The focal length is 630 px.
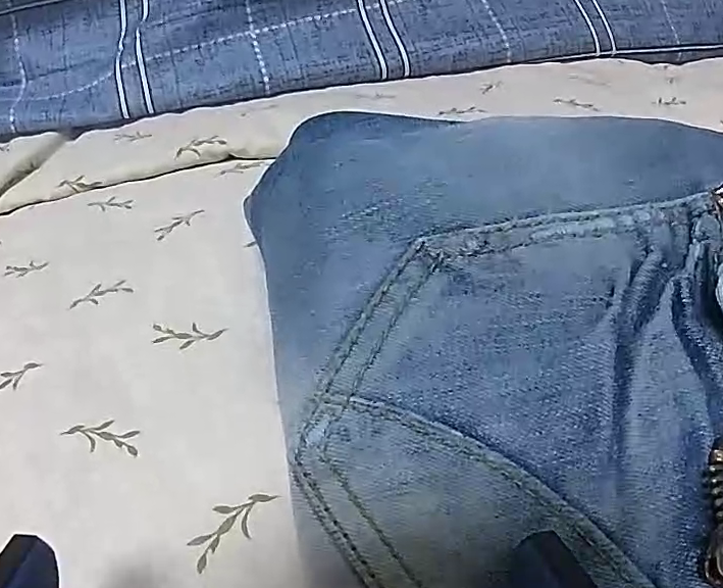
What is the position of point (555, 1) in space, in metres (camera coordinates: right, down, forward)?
(0.139, -0.206, 0.392)

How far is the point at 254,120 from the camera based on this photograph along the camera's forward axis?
1.073ft

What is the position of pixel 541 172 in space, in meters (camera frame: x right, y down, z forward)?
(0.051, -0.035, 0.171)

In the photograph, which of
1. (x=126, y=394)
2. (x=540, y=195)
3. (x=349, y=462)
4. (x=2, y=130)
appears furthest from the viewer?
(x=2, y=130)

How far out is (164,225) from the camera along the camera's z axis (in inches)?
10.32

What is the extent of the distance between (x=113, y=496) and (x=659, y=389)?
0.138 meters

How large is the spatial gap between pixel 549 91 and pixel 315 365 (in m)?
0.282

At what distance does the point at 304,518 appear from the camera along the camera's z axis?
129mm

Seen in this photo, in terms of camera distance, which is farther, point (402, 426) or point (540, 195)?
point (540, 195)

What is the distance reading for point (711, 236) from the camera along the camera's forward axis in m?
0.146

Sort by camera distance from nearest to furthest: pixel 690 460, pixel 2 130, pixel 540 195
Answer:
pixel 690 460
pixel 540 195
pixel 2 130

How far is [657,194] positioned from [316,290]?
0.099 meters

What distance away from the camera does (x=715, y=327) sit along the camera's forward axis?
0.396 ft

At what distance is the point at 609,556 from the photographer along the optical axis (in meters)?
0.097

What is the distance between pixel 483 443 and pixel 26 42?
373 millimetres

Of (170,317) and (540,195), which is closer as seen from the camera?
(540,195)

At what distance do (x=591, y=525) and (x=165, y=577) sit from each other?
10.0 centimetres

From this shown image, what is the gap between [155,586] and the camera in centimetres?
13.4

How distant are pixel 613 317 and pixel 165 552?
120mm

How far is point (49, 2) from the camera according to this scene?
32.7 cm

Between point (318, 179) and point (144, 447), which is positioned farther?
point (318, 179)

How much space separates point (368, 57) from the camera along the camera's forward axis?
0.368m

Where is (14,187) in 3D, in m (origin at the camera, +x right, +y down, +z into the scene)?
(-0.189, -0.064, 0.307)
